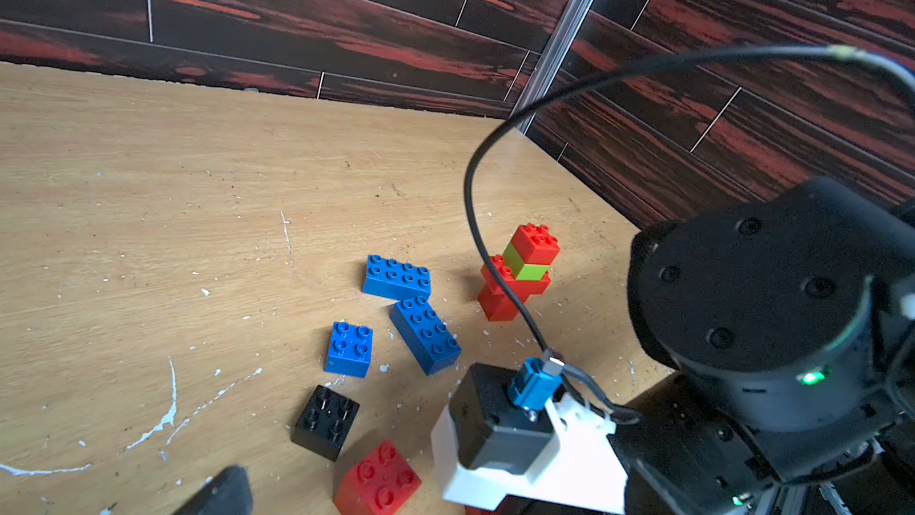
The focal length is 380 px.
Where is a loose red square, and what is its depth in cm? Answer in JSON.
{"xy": [378, 491], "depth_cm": 20.5}
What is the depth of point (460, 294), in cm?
40.6
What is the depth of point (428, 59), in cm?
70.3
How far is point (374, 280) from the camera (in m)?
0.342
